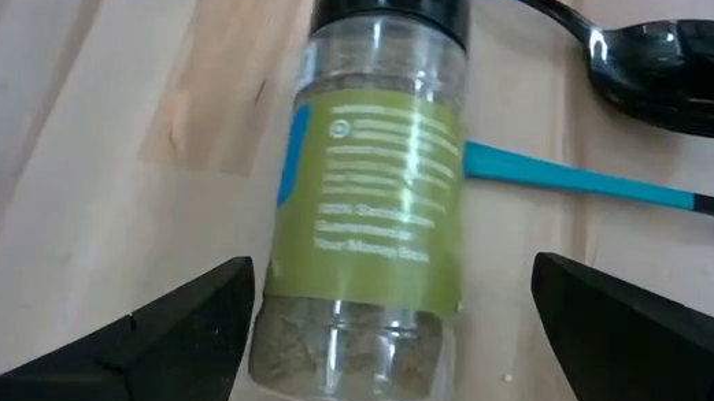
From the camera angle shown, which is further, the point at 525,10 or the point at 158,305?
the point at 525,10

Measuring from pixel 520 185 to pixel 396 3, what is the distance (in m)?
0.066

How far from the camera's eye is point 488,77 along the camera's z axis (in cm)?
15.3

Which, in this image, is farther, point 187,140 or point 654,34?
point 187,140

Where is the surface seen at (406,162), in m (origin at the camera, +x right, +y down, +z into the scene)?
(0.011, -0.008, 0.097)

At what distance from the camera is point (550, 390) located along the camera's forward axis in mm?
119

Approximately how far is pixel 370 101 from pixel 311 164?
20 mm

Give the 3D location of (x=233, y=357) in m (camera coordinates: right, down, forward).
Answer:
(-0.026, 0.033, 0.093)

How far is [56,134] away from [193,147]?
58mm

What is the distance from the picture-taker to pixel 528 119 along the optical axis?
0.478 ft

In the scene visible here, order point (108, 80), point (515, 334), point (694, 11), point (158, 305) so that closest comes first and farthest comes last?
point (158, 305) < point (515, 334) < point (694, 11) < point (108, 80)

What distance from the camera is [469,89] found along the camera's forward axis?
153mm

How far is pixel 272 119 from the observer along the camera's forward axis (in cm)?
16.0

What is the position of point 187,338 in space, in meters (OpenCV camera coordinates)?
(-0.028, 0.023, 0.073)

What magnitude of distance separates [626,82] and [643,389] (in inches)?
3.82

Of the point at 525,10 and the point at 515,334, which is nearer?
the point at 515,334

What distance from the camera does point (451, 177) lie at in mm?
101

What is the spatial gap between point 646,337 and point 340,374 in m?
0.054

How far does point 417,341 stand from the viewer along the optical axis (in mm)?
90

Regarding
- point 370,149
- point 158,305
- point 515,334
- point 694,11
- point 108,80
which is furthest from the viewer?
point 108,80

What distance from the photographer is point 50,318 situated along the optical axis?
0.150 m

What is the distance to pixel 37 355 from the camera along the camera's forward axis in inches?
5.77
